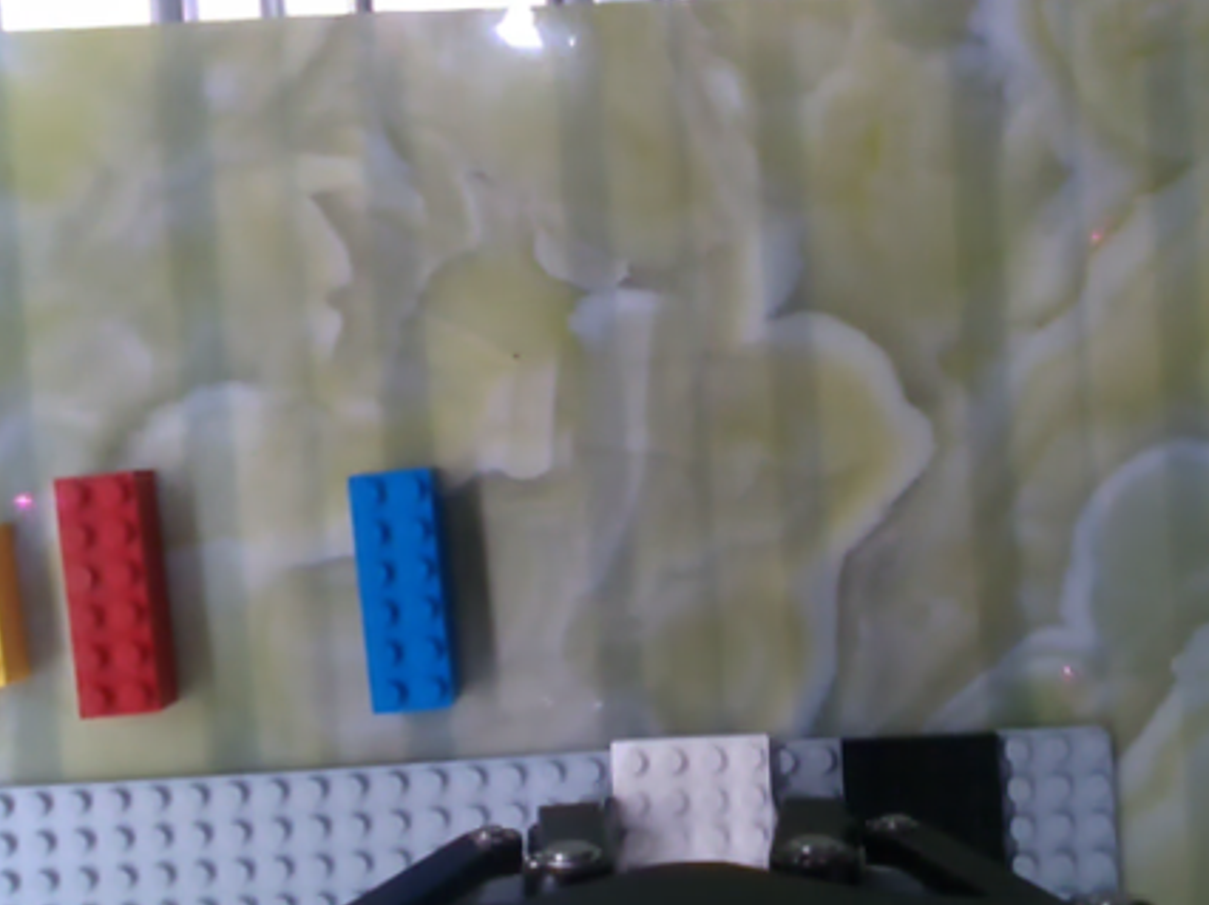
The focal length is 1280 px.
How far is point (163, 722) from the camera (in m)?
0.262
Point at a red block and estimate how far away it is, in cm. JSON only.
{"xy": [112, 537], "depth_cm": 25.0}
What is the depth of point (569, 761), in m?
0.262
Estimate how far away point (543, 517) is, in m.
0.263
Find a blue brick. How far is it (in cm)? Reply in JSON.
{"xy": [401, 557], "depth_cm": 25.3}
